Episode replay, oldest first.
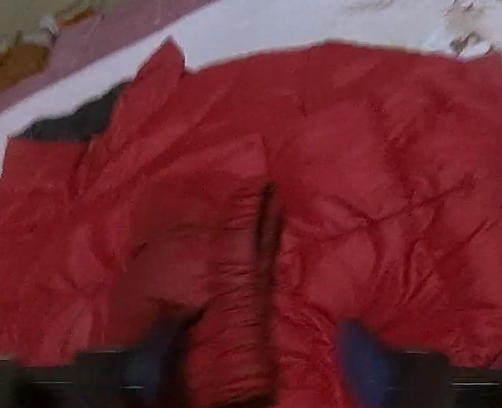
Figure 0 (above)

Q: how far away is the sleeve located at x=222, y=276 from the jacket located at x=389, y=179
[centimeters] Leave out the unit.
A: 7.8
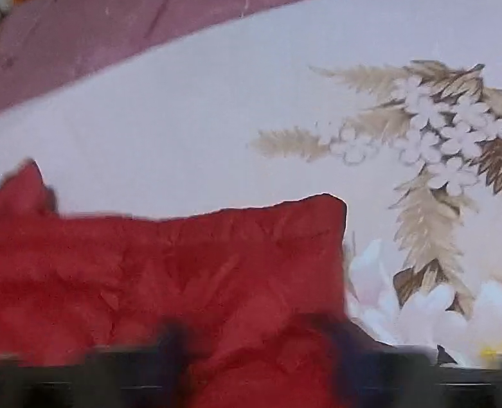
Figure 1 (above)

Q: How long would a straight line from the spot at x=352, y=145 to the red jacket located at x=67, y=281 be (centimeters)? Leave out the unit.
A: 14.1
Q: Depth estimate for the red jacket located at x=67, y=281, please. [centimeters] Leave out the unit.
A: 16.7
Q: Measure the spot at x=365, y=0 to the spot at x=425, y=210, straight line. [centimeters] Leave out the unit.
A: 18.3
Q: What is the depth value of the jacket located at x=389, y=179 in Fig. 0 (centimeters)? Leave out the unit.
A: 17.3
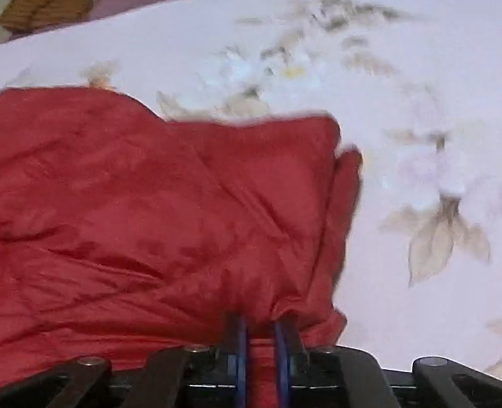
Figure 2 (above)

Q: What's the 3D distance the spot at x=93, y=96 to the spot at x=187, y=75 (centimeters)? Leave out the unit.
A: 19.4
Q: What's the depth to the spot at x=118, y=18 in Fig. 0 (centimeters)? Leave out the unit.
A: 156.9
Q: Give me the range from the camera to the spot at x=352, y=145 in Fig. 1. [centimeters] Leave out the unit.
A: 22.2
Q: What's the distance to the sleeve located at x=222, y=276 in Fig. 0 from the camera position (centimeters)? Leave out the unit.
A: 13.2
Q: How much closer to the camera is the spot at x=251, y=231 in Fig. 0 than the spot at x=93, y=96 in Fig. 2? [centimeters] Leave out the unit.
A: 5.3
